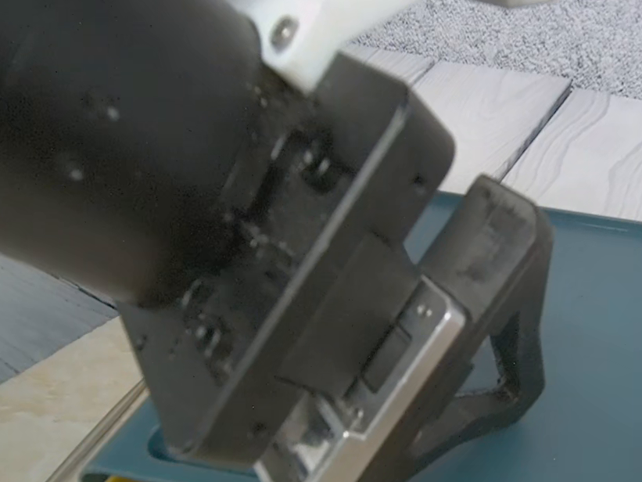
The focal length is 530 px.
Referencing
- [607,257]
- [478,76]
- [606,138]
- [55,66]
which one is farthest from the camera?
[478,76]

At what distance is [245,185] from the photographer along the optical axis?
93 mm

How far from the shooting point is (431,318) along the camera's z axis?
8.8 cm

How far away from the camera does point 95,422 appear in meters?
0.474

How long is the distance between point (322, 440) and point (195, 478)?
0.057m

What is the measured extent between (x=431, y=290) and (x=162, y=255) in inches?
1.75

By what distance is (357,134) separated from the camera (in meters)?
0.087

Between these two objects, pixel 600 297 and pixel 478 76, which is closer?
pixel 600 297

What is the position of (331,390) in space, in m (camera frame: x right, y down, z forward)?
(0.002, 0.024, 0.090)

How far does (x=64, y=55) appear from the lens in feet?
0.254

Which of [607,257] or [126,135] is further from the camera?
[607,257]

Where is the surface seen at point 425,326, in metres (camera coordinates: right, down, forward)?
(0.018, 0.014, 0.088)

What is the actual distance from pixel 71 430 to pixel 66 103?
45.4 centimetres

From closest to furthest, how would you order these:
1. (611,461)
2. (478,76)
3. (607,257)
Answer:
(611,461) → (607,257) → (478,76)

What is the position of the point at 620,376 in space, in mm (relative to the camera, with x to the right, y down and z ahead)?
(101, 42, 158)

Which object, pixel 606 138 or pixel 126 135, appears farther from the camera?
pixel 606 138

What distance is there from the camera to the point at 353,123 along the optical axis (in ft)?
0.289

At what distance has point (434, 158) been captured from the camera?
9.2 centimetres

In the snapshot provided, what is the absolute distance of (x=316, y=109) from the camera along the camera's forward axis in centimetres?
9.3

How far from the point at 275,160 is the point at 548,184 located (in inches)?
16.94

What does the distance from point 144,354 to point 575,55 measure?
429 mm

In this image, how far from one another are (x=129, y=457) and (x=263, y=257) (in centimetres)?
7.9

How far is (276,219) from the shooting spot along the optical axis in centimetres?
9.2
